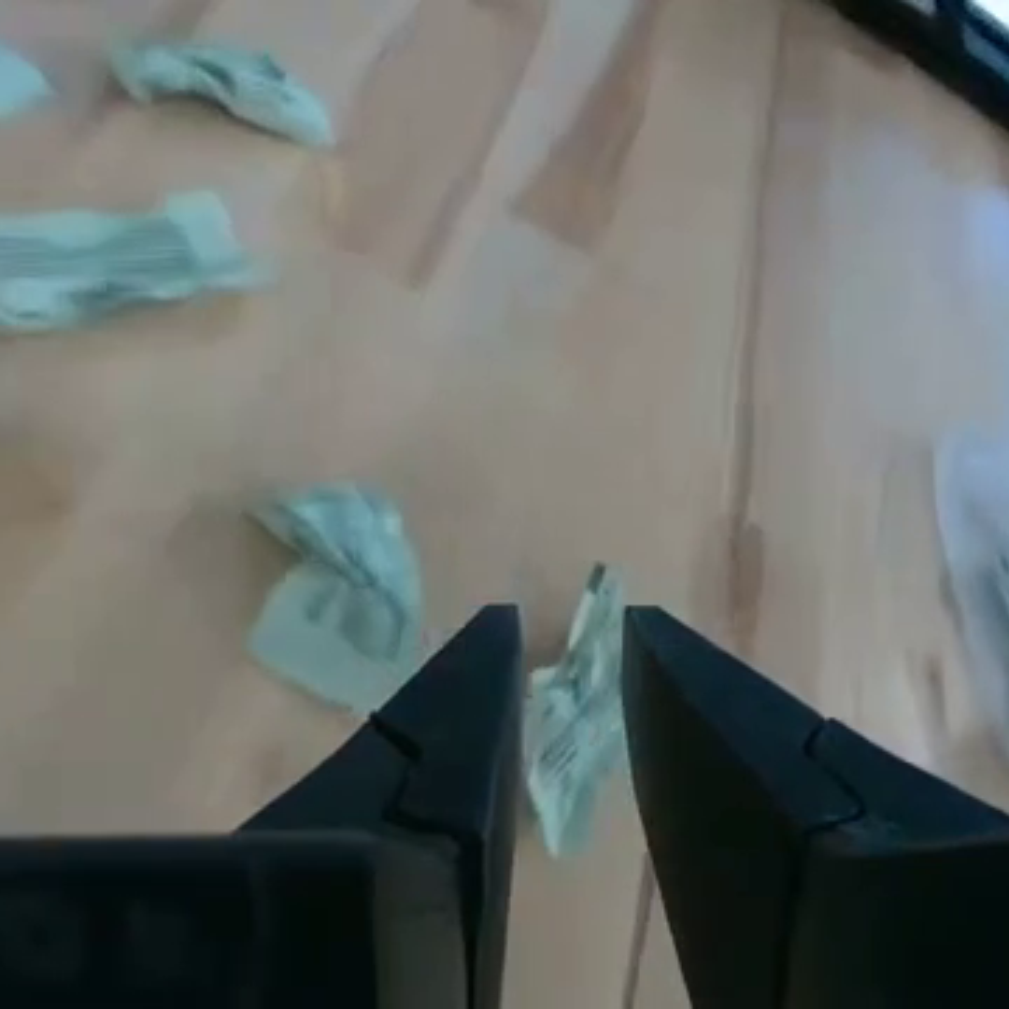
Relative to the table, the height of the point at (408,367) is 0.00 meters.
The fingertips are 0.08 meters off the table.
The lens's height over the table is 0.17 meters.
